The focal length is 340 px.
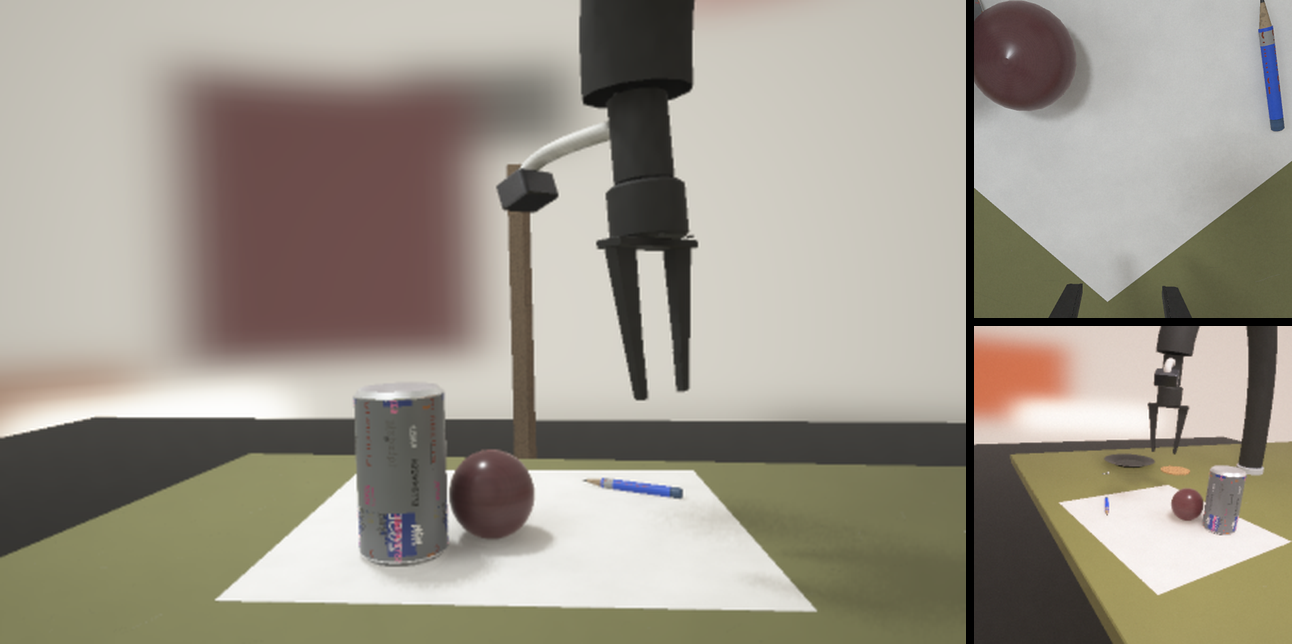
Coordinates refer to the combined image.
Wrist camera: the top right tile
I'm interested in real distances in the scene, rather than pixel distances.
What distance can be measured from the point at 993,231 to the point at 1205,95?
21.2cm

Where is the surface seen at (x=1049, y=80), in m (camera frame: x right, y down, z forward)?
(-0.049, -0.046, 0.201)

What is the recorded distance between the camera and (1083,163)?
10.97 inches

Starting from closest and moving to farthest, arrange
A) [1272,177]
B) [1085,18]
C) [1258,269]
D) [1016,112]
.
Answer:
1. [1085,18]
2. [1016,112]
3. [1272,177]
4. [1258,269]

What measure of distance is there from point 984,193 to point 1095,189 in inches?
3.63

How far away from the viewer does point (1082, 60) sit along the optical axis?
25.3cm

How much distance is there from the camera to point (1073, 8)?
24.1 cm

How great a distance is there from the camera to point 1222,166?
282 mm

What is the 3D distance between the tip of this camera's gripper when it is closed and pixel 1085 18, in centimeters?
18.2

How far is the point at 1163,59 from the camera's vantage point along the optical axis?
25.4cm

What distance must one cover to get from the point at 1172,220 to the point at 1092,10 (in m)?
0.179

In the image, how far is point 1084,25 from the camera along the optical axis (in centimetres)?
24.5

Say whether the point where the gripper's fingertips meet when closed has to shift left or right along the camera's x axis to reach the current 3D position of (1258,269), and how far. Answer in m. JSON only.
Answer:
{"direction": "right", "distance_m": 0.120}

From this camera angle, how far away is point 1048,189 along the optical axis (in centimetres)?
28.5

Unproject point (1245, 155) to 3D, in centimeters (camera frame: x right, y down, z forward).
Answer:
(9.1, -0.2, 27.9)

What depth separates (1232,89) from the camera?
0.262m

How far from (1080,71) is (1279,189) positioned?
0.189 m

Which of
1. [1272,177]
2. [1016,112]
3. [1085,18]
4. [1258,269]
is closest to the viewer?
[1085,18]

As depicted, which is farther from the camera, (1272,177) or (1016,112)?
(1272,177)

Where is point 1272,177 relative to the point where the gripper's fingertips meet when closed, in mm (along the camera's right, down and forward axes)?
(122, -53, 104)

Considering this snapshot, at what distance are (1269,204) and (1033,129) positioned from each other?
206 millimetres

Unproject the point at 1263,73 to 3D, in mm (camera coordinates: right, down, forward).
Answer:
(98, -64, 258)

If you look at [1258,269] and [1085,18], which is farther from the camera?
[1258,269]

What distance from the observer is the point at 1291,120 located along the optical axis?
27.1 centimetres

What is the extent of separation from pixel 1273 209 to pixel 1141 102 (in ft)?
0.483
